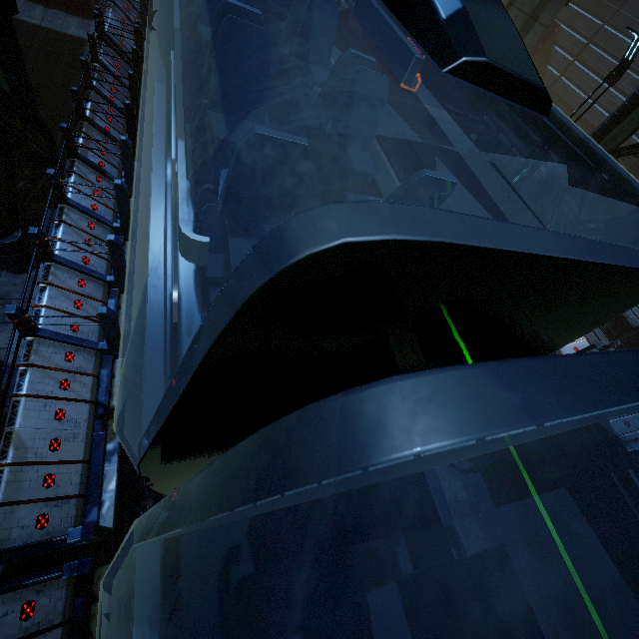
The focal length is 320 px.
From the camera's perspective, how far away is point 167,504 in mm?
1266

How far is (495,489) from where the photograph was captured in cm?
727

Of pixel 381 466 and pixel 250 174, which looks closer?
pixel 381 466

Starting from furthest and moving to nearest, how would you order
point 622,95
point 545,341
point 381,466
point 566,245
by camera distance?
1. point 622,95
2. point 545,341
3. point 566,245
4. point 381,466

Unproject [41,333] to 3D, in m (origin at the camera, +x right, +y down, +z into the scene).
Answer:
(-3.40, 0.18, 3.91)

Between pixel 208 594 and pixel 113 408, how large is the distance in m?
2.75

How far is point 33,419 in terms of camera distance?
140 inches

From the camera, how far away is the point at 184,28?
6.18 meters

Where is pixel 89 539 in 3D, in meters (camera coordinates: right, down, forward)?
(-2.18, 2.09, 3.03)

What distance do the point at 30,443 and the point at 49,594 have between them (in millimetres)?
1450

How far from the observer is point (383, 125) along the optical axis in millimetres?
15016

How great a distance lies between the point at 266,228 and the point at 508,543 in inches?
316

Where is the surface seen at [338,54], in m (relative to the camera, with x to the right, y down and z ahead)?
(1.14, -15.53, 18.72)

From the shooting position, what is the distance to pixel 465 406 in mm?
548

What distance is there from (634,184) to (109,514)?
2720 centimetres

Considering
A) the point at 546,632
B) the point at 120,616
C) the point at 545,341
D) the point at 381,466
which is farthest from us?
the point at 546,632

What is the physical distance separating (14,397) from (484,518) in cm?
832

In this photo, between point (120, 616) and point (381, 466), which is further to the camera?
point (120, 616)

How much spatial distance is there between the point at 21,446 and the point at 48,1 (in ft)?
41.6

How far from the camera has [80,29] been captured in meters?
9.21

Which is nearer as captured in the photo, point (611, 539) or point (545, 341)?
point (545, 341)

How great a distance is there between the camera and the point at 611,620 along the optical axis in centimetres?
541

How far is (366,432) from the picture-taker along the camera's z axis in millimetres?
526
